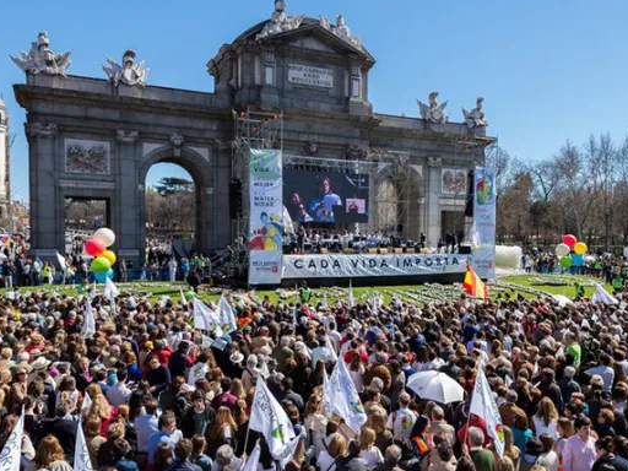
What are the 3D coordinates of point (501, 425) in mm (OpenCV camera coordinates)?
(2197, 2224, 6290)

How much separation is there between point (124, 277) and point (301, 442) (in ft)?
83.5

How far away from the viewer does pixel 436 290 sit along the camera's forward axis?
91.6 ft

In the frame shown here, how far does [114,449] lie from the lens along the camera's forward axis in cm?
548

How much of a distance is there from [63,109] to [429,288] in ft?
75.7

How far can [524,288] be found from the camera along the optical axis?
29.5 meters

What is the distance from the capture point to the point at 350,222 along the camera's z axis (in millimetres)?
36667

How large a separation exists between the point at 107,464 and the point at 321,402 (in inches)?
109

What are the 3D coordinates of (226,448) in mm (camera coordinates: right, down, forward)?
(-861, 2098, 5398)

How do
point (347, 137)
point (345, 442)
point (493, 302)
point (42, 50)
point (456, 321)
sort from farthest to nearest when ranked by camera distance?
point (347, 137) → point (42, 50) → point (493, 302) → point (456, 321) → point (345, 442)

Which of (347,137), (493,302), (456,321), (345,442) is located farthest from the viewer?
(347,137)

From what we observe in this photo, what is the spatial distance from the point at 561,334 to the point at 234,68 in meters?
30.0

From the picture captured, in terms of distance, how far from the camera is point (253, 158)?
2478 cm

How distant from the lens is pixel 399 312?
53.2ft

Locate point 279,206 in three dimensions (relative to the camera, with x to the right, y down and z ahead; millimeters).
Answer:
(-1584, -1318, 25188)

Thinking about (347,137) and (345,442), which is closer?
(345,442)

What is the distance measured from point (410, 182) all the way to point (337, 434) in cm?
3827

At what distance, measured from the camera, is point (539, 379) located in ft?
29.3

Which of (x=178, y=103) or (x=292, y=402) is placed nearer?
(x=292, y=402)

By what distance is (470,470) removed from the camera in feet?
16.4

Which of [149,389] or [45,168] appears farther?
[45,168]

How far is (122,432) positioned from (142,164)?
99.1 feet

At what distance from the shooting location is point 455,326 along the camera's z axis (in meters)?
12.8
